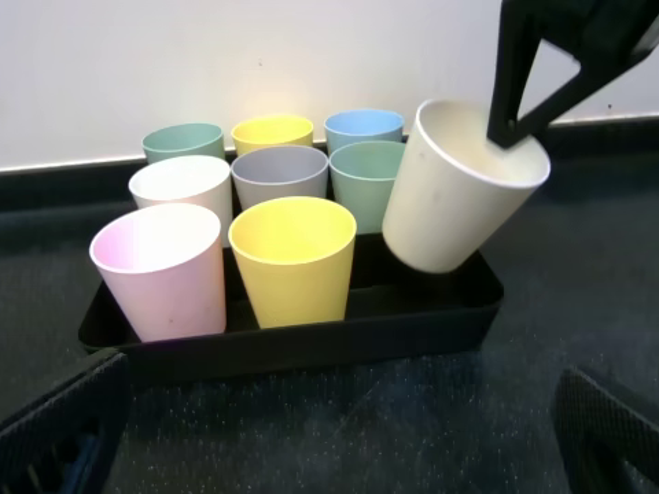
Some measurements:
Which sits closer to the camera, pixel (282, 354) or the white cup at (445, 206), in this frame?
Pretty sure it's the white cup at (445, 206).

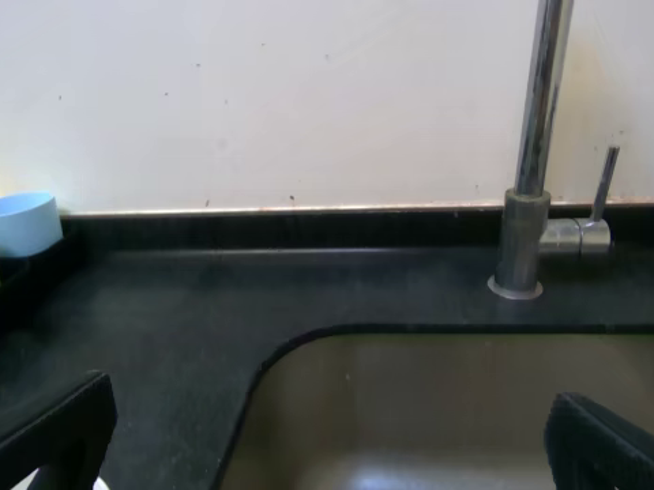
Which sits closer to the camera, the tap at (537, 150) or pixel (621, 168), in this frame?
Pretty sure it's the tap at (537, 150).

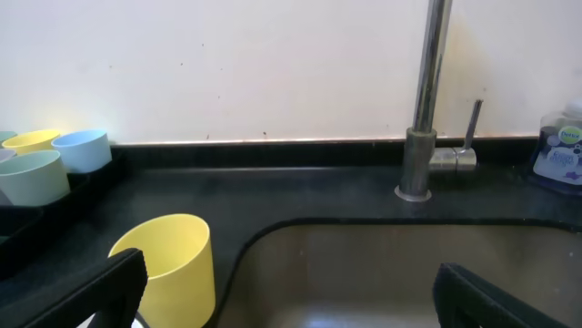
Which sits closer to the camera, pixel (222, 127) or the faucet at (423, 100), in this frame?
Pretty sure it's the faucet at (423, 100).

